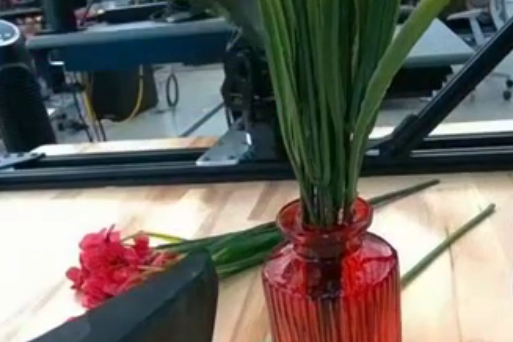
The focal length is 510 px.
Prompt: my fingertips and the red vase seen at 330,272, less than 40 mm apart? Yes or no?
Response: No.

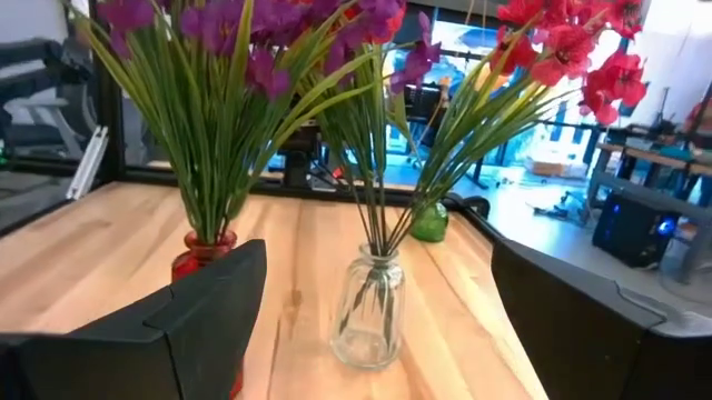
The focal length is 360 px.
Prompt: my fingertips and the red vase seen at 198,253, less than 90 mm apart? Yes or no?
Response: No.

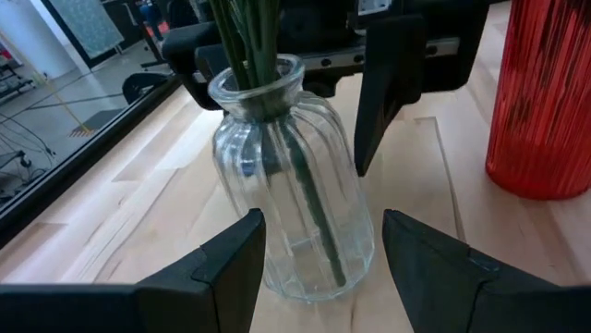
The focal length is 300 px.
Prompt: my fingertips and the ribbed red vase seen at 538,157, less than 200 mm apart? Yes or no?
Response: Yes.

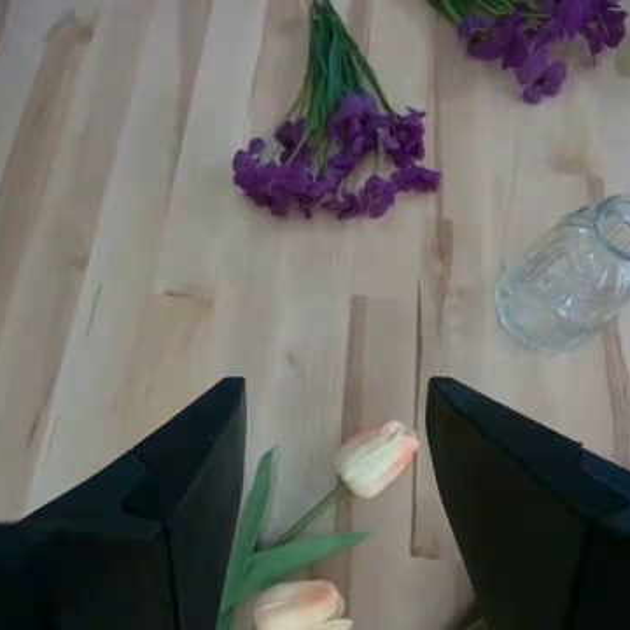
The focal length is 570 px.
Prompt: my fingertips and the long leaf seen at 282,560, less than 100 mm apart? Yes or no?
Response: No.

